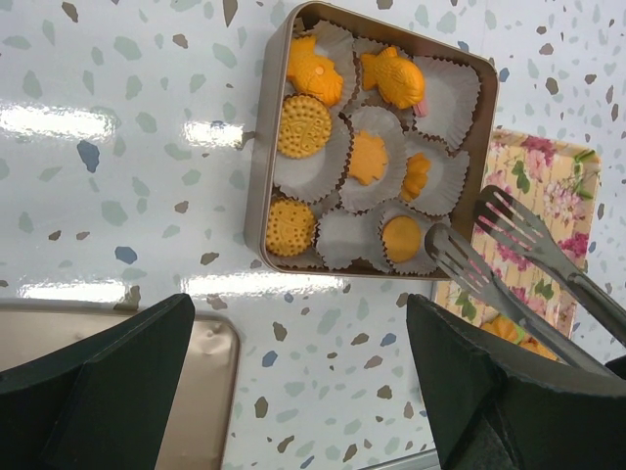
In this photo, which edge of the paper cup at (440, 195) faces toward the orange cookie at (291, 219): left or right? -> left
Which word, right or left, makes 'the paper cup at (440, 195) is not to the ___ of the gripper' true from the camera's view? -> left
